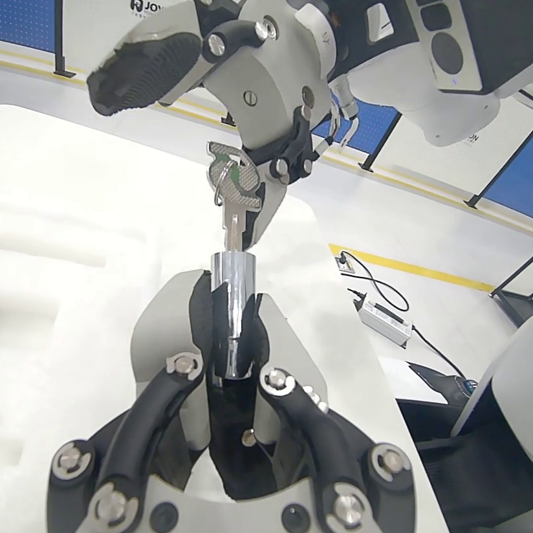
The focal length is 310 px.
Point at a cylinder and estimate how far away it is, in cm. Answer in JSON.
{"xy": [231, 270], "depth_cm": 12.3}
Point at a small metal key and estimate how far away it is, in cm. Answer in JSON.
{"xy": [234, 180], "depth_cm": 13.0}
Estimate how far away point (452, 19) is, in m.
0.110
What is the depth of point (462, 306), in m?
1.832
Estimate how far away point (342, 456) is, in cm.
6.7
